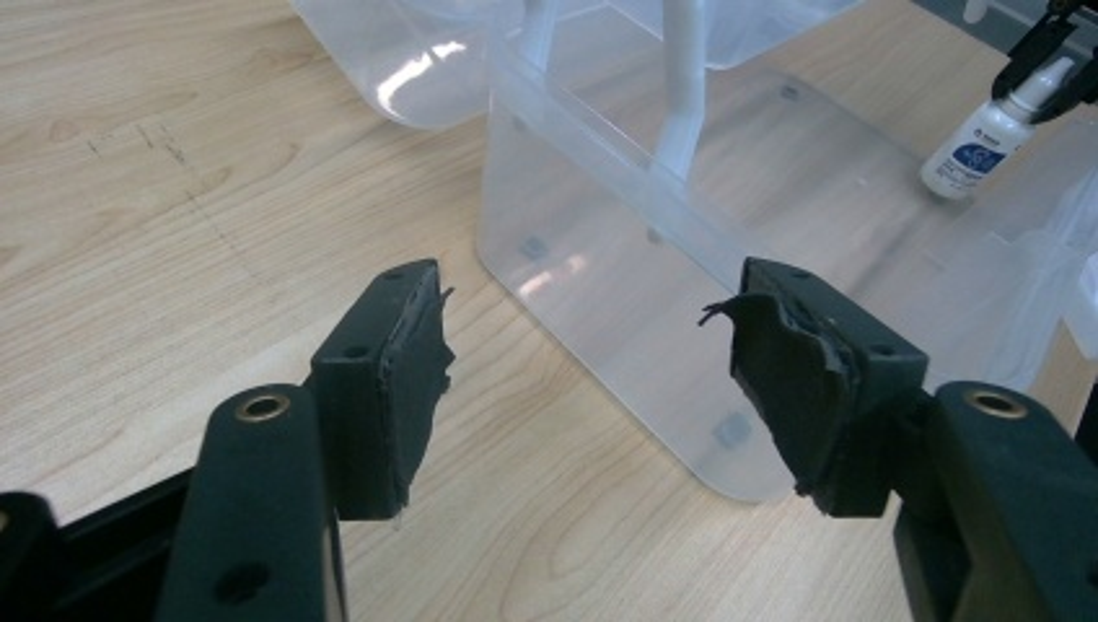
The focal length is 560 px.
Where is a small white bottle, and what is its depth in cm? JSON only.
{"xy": [993, 136], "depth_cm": 31.0}
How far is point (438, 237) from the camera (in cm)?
25.9
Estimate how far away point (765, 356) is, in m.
0.098
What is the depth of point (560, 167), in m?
0.186
